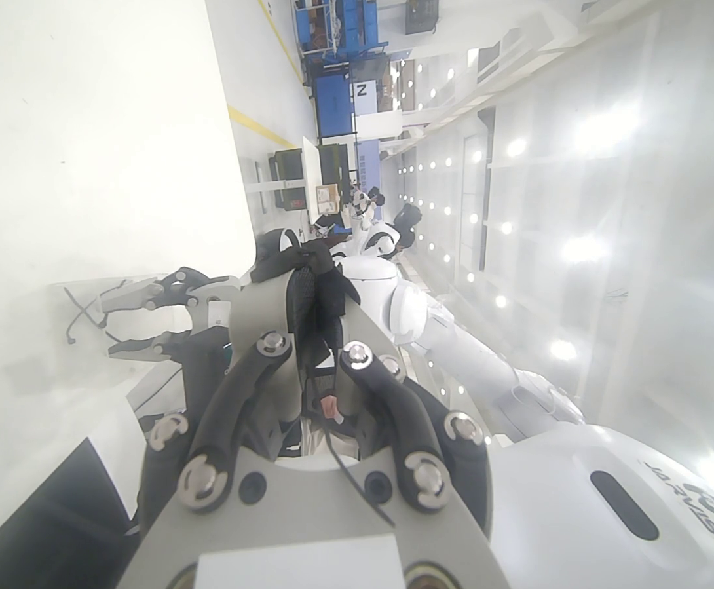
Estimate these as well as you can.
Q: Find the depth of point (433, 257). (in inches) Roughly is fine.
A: 275 in.
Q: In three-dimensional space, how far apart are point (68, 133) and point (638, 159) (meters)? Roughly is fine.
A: 5.66 m.
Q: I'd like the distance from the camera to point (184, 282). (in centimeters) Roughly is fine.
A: 24 cm.
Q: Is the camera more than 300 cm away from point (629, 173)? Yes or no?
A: Yes.
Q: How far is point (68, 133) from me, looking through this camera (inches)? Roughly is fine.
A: 9 in.
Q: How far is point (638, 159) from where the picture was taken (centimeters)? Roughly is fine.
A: 411 cm.
